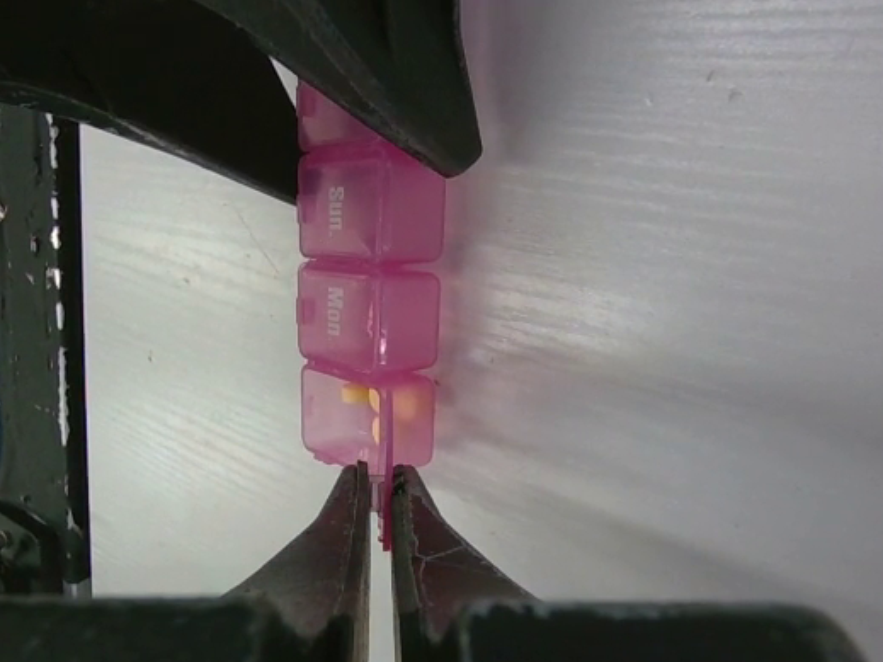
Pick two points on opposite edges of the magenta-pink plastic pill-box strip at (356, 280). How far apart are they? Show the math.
True size ≈ 3.8 cm
Edge pixels: (298, 280), (438, 281)
Apparent size = sqrt((438 - 298)^2 + (281 - 280)^2) = 140 px
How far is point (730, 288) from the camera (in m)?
0.146
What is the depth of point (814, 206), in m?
0.135
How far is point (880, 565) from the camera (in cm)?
14.2
